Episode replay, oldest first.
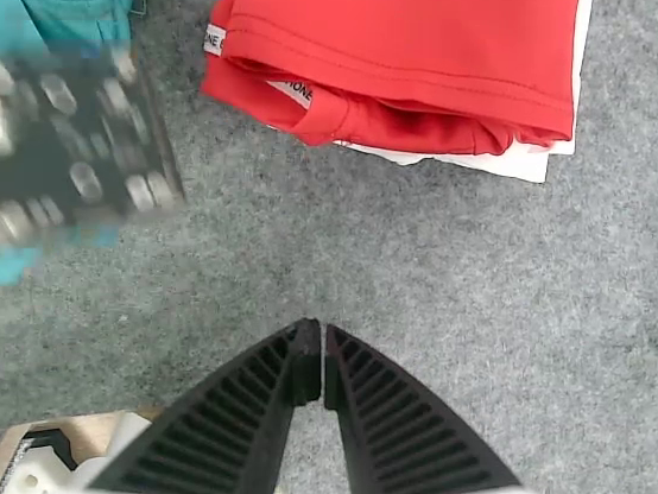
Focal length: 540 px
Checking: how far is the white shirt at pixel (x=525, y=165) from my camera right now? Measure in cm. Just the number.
26.1
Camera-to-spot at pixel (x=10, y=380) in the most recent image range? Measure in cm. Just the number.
23.3
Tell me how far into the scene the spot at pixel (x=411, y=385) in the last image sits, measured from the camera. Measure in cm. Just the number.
10.6
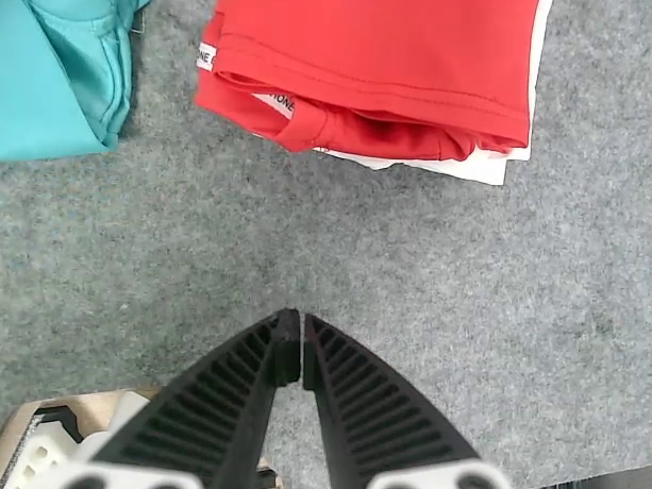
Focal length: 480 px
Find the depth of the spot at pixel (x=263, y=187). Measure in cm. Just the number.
24.4
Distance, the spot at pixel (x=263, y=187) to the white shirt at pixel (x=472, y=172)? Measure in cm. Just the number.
11.4
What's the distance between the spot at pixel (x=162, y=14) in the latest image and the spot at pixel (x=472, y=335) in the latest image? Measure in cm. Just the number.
23.3
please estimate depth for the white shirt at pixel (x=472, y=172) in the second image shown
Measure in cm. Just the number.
26.3
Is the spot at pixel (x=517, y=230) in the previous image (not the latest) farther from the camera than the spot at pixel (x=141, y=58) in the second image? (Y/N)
Y
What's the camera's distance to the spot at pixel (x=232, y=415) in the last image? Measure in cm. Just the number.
9.2
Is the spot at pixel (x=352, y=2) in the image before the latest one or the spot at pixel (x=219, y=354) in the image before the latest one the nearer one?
spot at pixel (x=352, y=2) in the image before the latest one
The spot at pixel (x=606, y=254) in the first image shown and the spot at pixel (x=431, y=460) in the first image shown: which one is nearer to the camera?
spot at pixel (x=431, y=460) in the first image shown
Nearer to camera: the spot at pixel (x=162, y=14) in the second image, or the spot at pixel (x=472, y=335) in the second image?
spot at pixel (x=162, y=14) in the second image
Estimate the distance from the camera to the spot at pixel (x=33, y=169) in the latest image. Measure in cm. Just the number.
22.0
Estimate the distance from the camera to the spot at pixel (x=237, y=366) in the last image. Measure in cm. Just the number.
10.7
